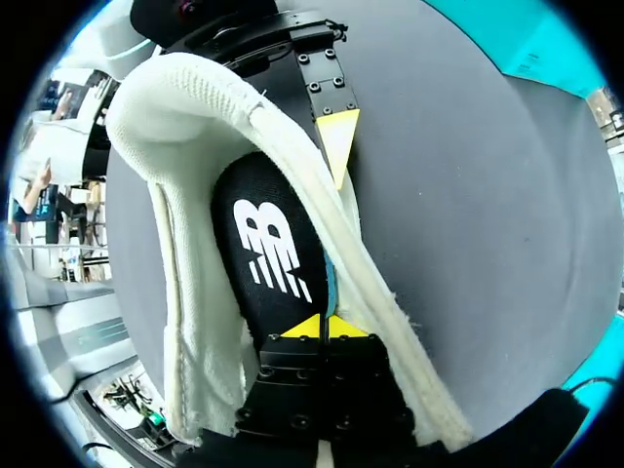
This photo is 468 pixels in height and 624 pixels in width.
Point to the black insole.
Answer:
[268, 249]

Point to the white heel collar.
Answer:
(185, 195)

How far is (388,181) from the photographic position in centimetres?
12.4

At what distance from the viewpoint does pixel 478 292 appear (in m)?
0.112

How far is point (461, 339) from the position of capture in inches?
4.53

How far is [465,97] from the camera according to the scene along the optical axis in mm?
106

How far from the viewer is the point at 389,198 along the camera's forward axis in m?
0.125

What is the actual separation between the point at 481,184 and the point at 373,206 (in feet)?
0.269

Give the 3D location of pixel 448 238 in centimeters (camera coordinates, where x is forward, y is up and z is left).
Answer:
(11.7, 0.1, -8.0)

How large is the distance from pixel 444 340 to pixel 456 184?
0.363 feet

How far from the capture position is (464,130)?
109mm

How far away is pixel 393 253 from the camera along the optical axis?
0.125 meters

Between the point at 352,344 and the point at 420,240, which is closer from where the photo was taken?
the point at 352,344

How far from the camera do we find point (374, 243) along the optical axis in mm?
128

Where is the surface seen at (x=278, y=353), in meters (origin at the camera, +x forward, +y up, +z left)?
(0.072, -0.046, 0.019)

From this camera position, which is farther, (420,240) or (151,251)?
(151,251)

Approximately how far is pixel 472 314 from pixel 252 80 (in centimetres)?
27.3

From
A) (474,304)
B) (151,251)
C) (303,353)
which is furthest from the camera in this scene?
(151,251)

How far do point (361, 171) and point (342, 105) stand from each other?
5.5 centimetres
